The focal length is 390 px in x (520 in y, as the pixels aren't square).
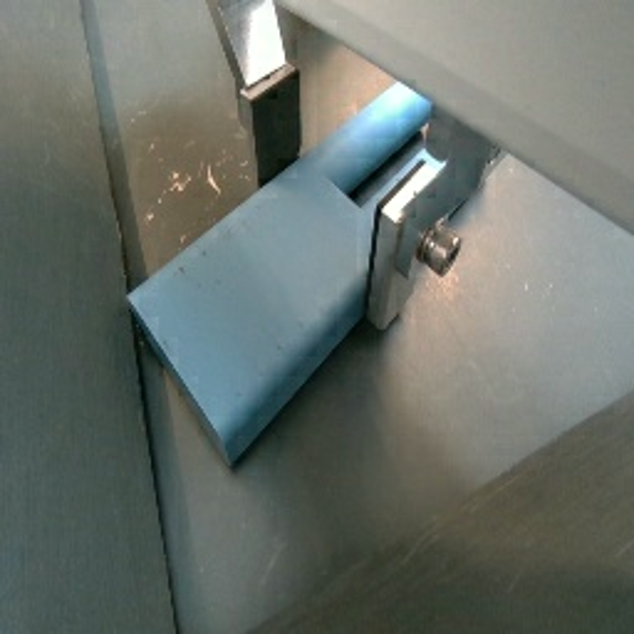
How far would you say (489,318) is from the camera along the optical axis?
146 mm

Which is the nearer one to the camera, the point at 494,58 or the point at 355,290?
the point at 494,58

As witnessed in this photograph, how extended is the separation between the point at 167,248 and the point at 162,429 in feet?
0.189

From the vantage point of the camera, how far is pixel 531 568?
8.5cm

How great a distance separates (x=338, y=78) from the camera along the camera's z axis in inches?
8.21

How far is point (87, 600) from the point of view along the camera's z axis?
8.2 centimetres

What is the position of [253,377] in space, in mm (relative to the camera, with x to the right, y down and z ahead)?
(-17, 14, 116)

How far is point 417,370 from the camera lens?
13.5 cm

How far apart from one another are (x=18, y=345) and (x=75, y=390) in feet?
0.051

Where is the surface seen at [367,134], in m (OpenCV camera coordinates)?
(0.026, -0.061, 0.173)

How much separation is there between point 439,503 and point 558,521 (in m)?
0.032

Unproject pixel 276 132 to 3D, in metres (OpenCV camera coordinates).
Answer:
(-0.013, -0.054, 0.152)

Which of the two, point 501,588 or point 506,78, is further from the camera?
point 501,588

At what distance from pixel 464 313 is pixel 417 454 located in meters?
0.048

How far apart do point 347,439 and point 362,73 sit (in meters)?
0.158

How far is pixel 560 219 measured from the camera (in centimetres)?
17.0

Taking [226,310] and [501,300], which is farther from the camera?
[501,300]

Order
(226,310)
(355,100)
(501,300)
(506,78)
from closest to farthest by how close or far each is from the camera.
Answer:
(506,78), (226,310), (501,300), (355,100)

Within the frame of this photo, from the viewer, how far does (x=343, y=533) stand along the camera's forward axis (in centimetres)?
11.1

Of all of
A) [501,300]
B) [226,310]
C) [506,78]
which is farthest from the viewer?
[501,300]

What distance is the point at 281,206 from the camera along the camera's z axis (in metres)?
0.146

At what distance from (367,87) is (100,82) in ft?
0.460

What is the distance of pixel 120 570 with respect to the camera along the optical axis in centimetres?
8.9
